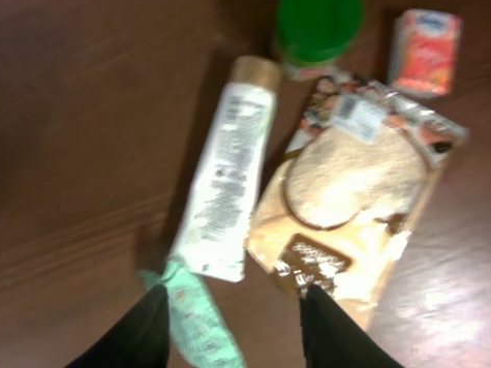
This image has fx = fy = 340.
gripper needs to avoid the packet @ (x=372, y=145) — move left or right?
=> Left
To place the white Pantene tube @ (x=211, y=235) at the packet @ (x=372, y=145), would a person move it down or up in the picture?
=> Up
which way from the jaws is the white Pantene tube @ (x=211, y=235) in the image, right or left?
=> Left
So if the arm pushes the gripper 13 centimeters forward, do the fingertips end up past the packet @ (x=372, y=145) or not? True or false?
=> False
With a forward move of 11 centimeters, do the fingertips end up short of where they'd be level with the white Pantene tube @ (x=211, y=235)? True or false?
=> True
